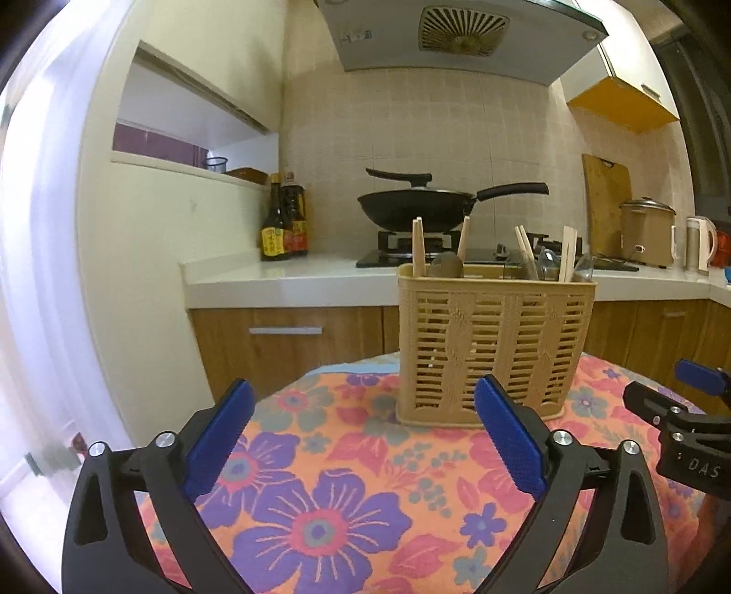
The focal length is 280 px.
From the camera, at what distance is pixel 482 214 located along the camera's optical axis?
3.141 ft

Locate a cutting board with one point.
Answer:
(605, 201)

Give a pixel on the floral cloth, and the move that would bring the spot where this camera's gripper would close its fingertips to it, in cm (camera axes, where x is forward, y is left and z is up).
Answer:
(329, 525), offset (1.9, 2.5, -12.0)

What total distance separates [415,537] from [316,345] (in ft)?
1.280

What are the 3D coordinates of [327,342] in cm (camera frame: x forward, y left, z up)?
(49.5, 6.8, -6.9)

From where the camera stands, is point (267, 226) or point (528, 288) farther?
point (267, 226)

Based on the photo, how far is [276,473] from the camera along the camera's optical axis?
0.196 m

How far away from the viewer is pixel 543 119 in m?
0.813

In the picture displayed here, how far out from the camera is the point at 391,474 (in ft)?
0.642

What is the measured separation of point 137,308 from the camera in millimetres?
362

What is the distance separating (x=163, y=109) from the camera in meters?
0.501

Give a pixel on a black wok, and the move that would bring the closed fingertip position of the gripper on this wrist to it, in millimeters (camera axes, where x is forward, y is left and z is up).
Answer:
(421, 205), offset (474, -127, 257)

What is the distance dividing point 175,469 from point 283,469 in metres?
0.176

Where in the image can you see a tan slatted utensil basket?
[495, 347]

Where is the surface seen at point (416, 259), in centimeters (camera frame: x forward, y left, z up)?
(21.0, -3.9, 3.3)

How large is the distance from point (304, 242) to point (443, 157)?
604 millimetres

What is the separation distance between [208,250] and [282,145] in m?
0.635

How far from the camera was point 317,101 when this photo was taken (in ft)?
2.953

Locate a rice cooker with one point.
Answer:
(646, 228)

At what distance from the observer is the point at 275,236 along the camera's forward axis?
2.578ft

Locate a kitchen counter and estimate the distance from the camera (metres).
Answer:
[292,278], 0.462 metres

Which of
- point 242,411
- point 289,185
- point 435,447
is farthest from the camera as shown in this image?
point 289,185

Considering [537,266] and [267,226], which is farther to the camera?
[267,226]
